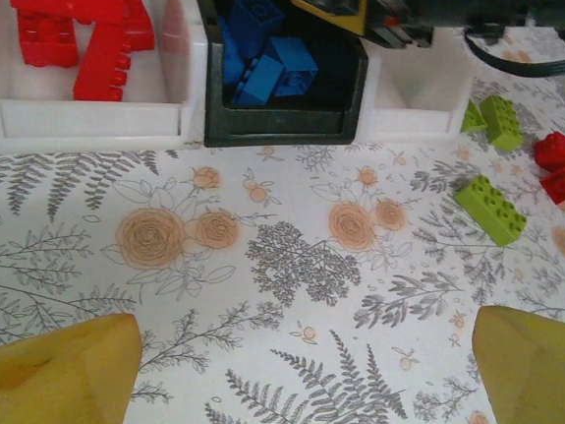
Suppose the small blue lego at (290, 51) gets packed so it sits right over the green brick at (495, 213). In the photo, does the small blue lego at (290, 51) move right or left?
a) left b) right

b

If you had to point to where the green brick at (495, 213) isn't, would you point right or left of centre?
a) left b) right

a

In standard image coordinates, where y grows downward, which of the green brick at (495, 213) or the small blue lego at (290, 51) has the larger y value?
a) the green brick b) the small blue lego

a

